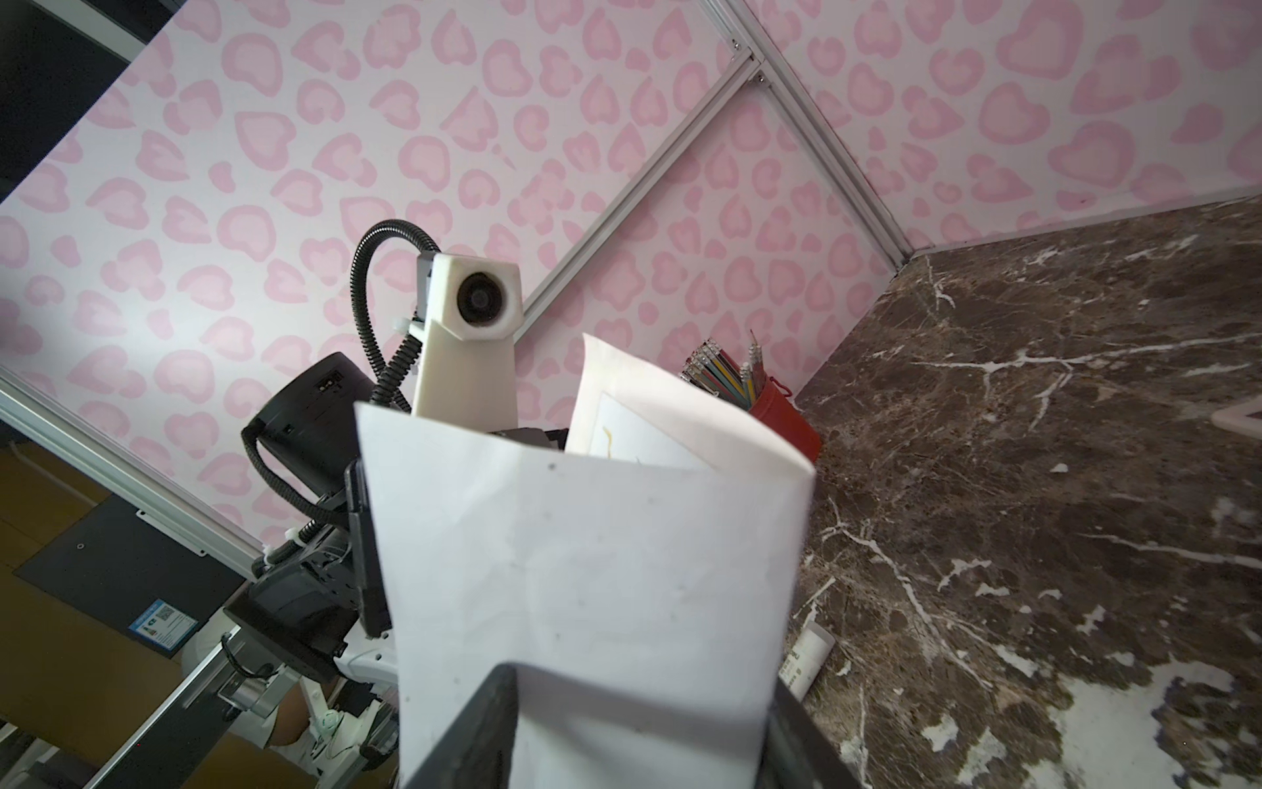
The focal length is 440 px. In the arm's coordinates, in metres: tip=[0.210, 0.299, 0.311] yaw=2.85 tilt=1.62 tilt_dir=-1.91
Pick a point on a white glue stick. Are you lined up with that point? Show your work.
White glue stick: at (812, 647)
Spot straight below the gripper: (622, 648)
Offset right in the image ≈ -0.067 m, ignoring height (the point only appears right of the landing spot because of the viewpoint)
Offset up in the image ≈ 0.205 m
Image right, in the arm's axes = (cos(yaw), sin(yaw)) = (cos(2.85), sin(2.85)) = (-0.958, 0.287)
Image up, in the arm's axes = (-sin(yaw), cos(yaw)) = (-0.287, -0.958)
Move = offset right × image right + offset up × image up = -0.067 × (-0.958, 0.287) + 0.205 × (-0.287, -0.958) = (0.005, -0.216) m
New position = tip + move = (0.210, 0.299) + (0.005, -0.216) = (0.215, 0.083) m
Distance to move = √(0.005² + (-0.216)²) = 0.216 m
Lined up (within 0.02 m)? 0.216 ≥ 0.02, so no
